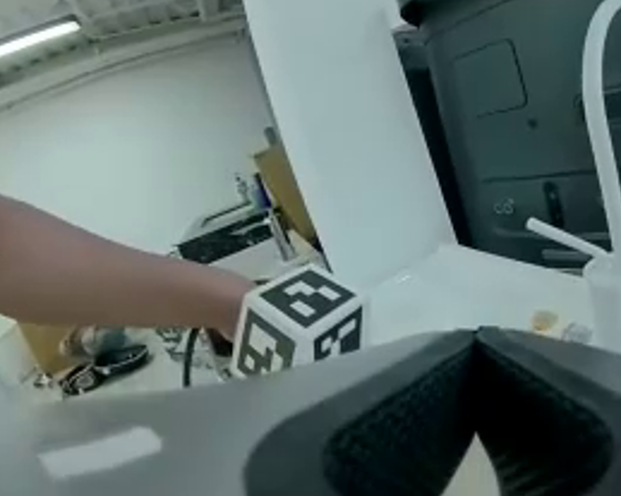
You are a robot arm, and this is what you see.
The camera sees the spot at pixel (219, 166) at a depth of 151.8 in.
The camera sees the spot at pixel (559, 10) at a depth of 13.9 in.
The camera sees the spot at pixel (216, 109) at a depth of 146.8 in.
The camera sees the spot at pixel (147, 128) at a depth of 146.0 in.
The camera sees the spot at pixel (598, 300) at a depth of 10.2 in.
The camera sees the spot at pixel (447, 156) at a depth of 29.9 in.
